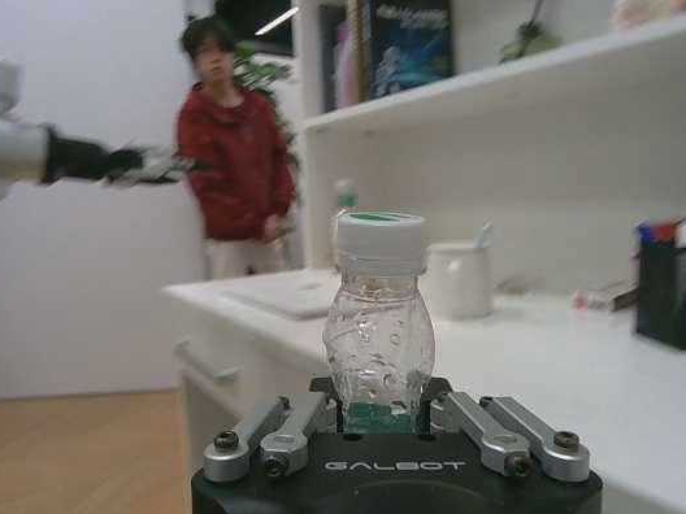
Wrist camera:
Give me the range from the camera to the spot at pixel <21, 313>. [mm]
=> Roughly 2260 millimeters.
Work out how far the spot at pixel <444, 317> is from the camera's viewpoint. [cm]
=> Roughly 69.4 centimeters.
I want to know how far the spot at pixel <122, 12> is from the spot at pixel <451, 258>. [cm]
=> Roughly 214.2 centimeters.
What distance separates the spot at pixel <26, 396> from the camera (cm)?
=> Roughly 230.6 centimeters.
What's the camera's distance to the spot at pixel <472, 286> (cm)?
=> Roughly 68.7 centimeters.
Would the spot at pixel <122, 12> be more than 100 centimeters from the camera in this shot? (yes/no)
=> Yes.
